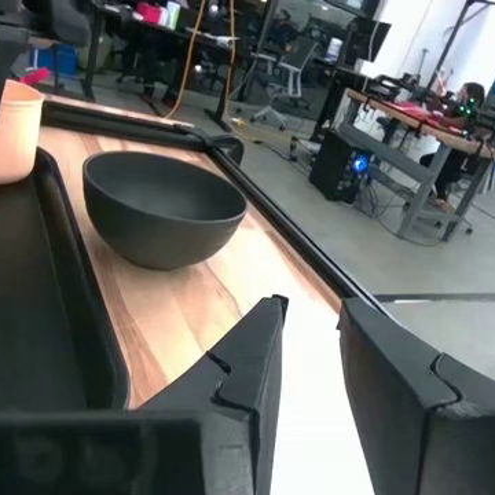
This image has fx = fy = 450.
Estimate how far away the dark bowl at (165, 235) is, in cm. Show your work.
True span ~ 12.7 cm
Edge pixels: (84, 194), (234, 231)
Apparent span = sqrt((234 - 84)**2 + (231 - 194)**2) = 154 px
Distance from the camera = focal length * true span / apparent span = 450 * 12.7 / 154 = 37.1 cm
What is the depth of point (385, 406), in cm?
7.8
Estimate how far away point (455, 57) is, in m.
4.007
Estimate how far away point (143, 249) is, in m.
0.366
